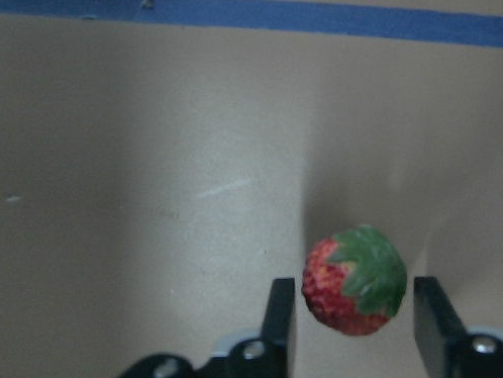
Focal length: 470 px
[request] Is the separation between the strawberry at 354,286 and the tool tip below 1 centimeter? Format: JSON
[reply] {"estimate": false}
